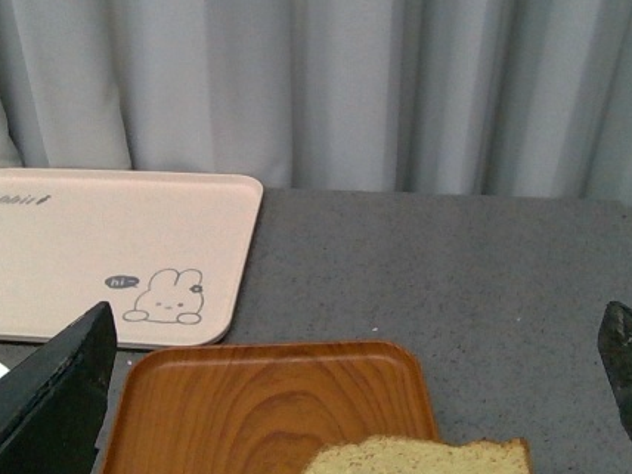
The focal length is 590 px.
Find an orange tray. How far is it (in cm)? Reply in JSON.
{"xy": [219, 427], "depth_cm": 41.1}
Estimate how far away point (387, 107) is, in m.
0.64
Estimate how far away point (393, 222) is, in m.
0.63
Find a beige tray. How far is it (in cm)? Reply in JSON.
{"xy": [6, 251], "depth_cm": 58.9}
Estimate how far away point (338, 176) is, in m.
0.69
